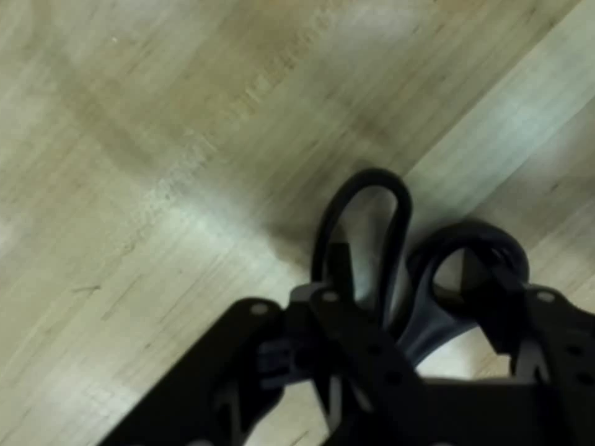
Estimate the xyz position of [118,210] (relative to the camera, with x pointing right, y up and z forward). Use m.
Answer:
(-0.065, 0.005, 0.172)

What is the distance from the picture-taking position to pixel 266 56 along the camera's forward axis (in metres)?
0.15

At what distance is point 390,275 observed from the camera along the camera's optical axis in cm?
16.4

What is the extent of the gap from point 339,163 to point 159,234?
0.236ft

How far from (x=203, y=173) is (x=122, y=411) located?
0.11 m

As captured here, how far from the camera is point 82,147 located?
166 mm

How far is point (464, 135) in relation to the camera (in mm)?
153

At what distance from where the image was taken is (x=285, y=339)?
4.50 inches

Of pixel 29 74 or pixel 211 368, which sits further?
pixel 29 74

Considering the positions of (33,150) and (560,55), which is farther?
(33,150)

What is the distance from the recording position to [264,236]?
0.17m

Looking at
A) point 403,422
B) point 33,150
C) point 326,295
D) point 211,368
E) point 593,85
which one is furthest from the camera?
point 33,150

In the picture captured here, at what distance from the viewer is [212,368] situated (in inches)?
3.76

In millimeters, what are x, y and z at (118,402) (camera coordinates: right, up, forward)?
(-74, -75, 196)

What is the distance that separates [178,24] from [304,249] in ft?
0.29

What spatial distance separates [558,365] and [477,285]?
0.235 feet

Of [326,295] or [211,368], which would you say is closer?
[211,368]

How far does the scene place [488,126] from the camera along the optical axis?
15.2 centimetres

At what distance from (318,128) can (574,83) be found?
0.09 metres

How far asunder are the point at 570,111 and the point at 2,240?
0.687 feet

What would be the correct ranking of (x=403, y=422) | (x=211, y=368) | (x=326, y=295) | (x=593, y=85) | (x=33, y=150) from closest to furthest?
(x=403, y=422)
(x=211, y=368)
(x=326, y=295)
(x=593, y=85)
(x=33, y=150)

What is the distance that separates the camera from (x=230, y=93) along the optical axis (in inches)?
6.17

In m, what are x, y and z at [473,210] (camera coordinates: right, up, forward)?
(0.064, 0.004, 0.160)
